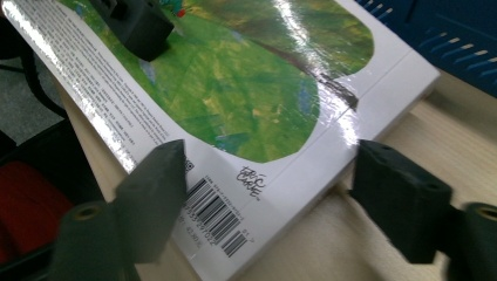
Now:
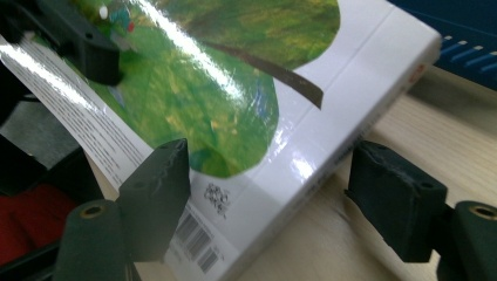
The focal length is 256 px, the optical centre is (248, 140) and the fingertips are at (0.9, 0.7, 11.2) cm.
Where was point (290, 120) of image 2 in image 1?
[328, 117]
